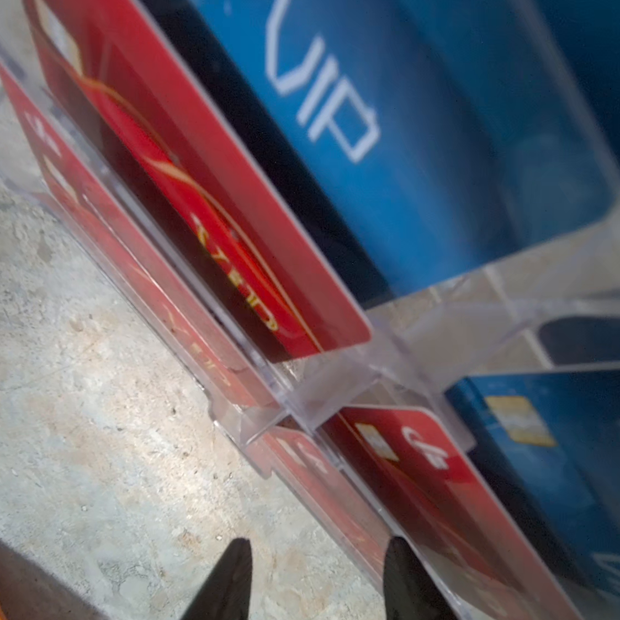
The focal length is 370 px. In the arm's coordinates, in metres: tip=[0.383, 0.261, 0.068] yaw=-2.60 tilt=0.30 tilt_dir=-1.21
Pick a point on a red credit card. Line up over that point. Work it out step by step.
Red credit card: pixel (102, 44)
Spot straight below the gripper: (299, 469)
Error right in the image ≈ -0.034 m
Error up in the image ≈ 0.102 m
Image right, in the arm's axes = (cos(yaw), sin(yaw)) = (cos(-2.60), sin(-2.60)) = (-0.857, -0.516)
Image up, in the arm's axes = (-sin(yaw), cos(yaw)) = (0.516, -0.857)
Move = error right × image right + error up × image up = -0.034 × (-0.857, -0.516) + 0.102 × (0.516, -0.857) = (0.082, -0.070) m
New position = tip + move = (0.383, 0.261) + (0.082, -0.070) = (0.465, 0.191) m
Distance to move = √(0.082² + (-0.070)²) = 0.108 m
Lined up already (within 0.02 m)? 0.108 ≥ 0.02, so no
